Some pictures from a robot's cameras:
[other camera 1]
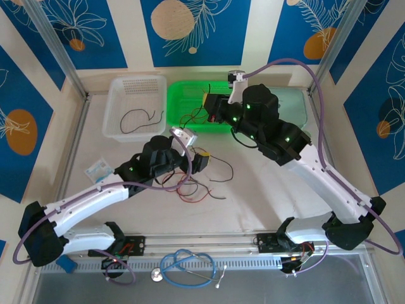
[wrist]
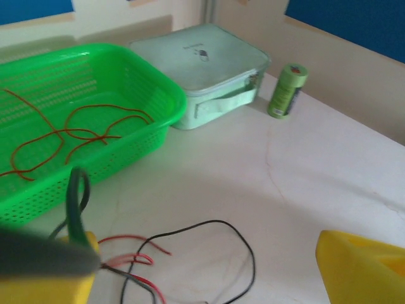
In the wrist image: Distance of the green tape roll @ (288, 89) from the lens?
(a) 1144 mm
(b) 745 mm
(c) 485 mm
c
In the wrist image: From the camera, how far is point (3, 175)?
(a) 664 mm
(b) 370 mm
b
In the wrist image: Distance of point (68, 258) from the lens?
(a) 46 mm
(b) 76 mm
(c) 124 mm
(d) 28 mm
b
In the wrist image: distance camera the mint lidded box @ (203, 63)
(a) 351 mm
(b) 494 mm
b
